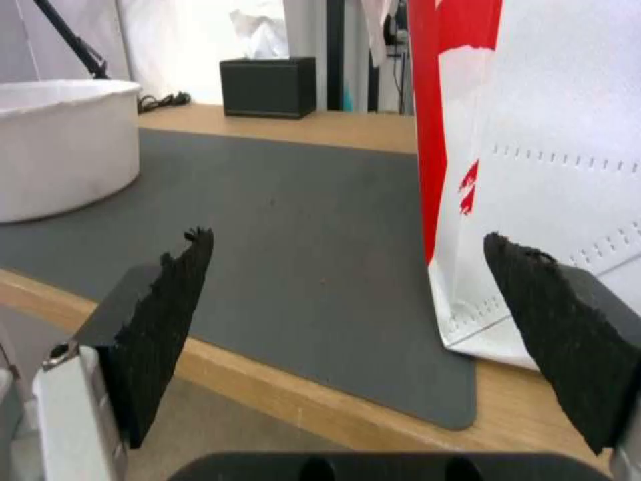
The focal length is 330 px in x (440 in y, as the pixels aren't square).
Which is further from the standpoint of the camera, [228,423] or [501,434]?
[228,423]

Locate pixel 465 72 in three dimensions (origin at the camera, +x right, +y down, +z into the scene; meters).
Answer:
(0.080, -0.071, 0.181)

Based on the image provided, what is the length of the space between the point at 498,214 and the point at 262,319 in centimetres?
17.4

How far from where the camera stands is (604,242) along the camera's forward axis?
17.1cm

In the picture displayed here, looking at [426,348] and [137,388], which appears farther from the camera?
[426,348]

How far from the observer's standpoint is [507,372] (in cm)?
20.9

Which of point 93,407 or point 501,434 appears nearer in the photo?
point 93,407

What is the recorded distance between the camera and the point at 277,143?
59.9 centimetres

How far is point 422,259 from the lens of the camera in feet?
1.000

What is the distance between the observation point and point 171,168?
529 millimetres

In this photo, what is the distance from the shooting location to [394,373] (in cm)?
21.1

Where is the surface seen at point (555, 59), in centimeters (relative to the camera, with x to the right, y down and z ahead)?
(11.5, -6.7, 15.8)

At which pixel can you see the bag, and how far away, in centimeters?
(535,153), 17.3 centimeters

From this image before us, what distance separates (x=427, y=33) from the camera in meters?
0.204

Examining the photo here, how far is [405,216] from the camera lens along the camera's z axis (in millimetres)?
372

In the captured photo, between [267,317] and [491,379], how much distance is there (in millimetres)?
160

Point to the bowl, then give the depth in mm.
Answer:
(63, 143), 365 mm

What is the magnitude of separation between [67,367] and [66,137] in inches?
15.45

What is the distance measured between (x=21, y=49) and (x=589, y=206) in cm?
152.1
